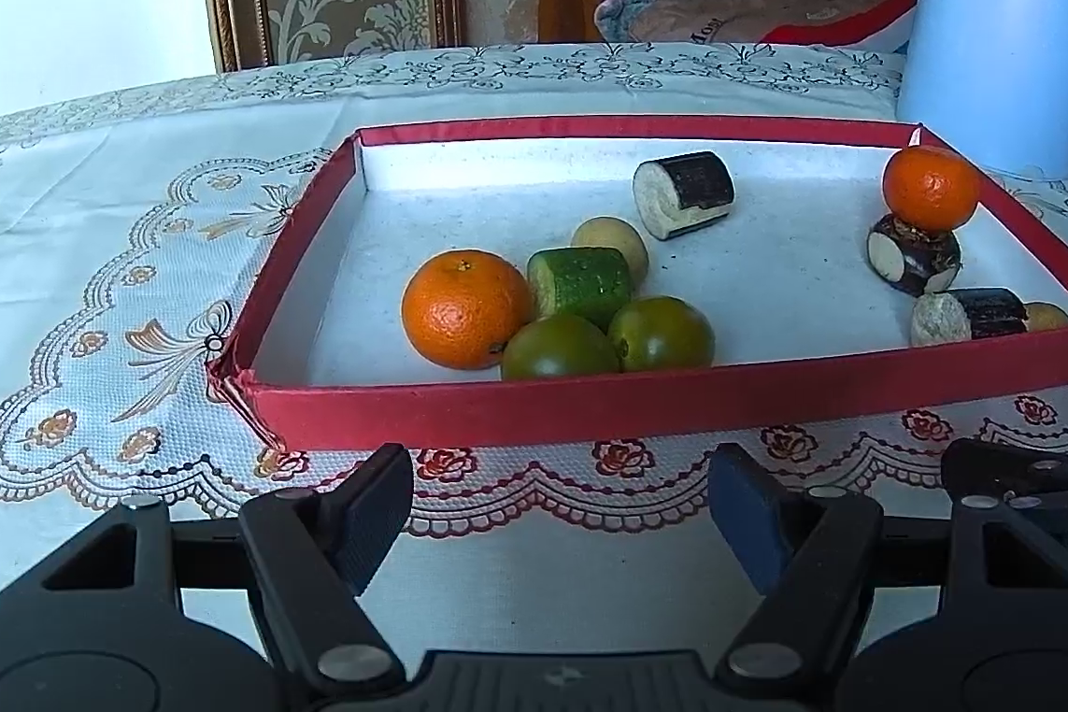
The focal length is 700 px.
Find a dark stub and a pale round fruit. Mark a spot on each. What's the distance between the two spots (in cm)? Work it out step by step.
Dark stub: at (686, 193), depth ≈ 29.5 cm
Pale round fruit: at (614, 237), depth ≈ 27.1 cm
Gap in the image plane ≈ 3.9 cm
Depth gap = 29.5 − 27.1 = 2.4 cm
Straight-line distance = √(gap in the image plane² + depth gap²) = √(3.9² + 2.4²) = 4.6 cm
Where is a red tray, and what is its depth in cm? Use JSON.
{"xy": [662, 406], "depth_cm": 20.1}
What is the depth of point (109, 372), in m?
0.234
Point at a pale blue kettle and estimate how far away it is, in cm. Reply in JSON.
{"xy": [1027, 5], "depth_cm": 35.6}
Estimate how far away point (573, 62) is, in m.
0.581
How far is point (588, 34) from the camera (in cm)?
120.9
